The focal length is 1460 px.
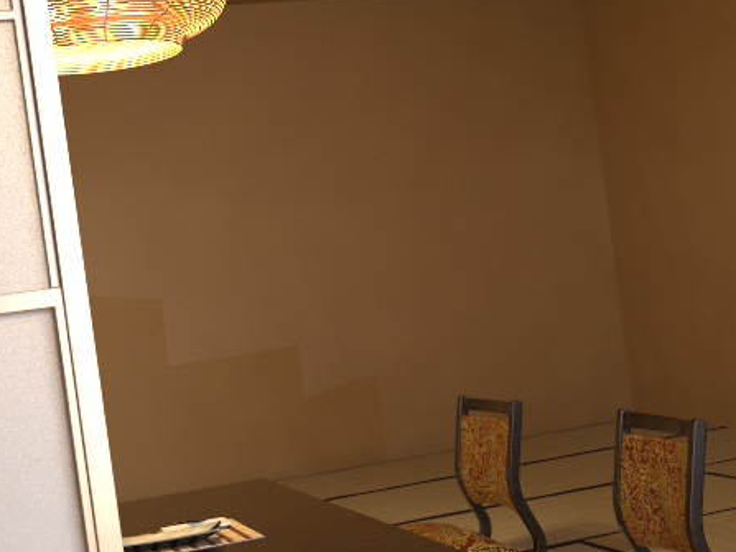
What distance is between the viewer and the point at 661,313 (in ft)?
25.8

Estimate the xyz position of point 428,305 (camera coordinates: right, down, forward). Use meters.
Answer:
(0.33, 0.16, 7.95)

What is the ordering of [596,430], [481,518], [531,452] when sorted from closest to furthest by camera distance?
[481,518] < [531,452] < [596,430]

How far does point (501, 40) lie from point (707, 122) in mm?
1442

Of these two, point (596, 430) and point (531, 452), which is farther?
point (596, 430)

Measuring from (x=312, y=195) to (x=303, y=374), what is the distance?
0.95 meters

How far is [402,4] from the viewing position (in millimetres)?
7979

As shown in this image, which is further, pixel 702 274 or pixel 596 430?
pixel 596 430

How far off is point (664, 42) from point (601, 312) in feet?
5.29

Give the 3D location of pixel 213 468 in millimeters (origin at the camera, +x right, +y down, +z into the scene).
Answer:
(-801, 998, 7544)

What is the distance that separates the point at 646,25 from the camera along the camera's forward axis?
25.1 ft

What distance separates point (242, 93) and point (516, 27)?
63.8 inches

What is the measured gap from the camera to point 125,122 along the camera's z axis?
7492 millimetres

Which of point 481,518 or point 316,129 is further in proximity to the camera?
point 316,129

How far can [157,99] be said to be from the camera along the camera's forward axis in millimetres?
7545

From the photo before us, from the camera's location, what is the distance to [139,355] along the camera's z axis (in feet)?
24.5

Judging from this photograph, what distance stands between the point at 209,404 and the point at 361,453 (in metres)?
0.87

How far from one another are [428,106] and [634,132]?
1.12m

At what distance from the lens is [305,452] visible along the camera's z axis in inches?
303

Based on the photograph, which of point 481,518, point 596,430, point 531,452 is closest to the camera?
point 481,518

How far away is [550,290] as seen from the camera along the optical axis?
322 inches

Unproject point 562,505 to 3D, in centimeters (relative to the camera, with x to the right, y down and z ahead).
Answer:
(76, 90, 571)

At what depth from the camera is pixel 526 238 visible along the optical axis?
26.7 feet
